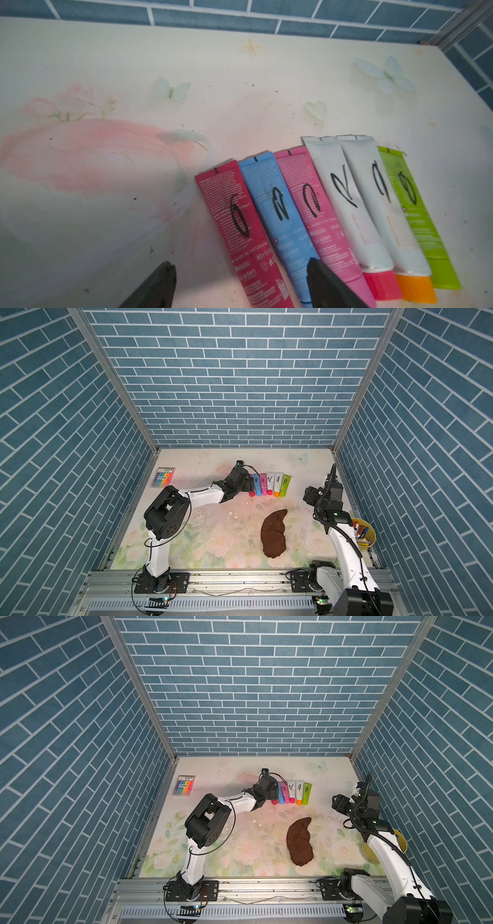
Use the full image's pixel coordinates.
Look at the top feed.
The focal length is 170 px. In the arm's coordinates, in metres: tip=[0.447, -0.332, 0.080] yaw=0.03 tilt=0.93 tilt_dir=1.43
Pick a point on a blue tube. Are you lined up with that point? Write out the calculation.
Blue tube: at (269, 202)
Spot straight below the gripper: (228, 258)
Gap right in the picture ≈ 0.037 m
Gap up in the picture ≈ 0.043 m
Picture right, in the arm's axes = (cos(yaw), sin(yaw)) = (cos(0.03), sin(0.03)) = (1.000, 0.030)
Picture up, in the arm's axes = (-sin(yaw), cos(yaw)) = (-0.030, 1.000)
Move = gap right × picture right + gap up × picture up = 0.037 × (1.000, 0.030) + 0.043 × (-0.030, 1.000) = (0.036, 0.044) m
Target = tip + move = (0.447, -0.332) + (0.036, 0.044) = (0.483, -0.288) m
Distance to move = √(0.036² + 0.044²) = 0.057 m
Lined up (within 0.02 m)? 0.057 ≥ 0.02, so no
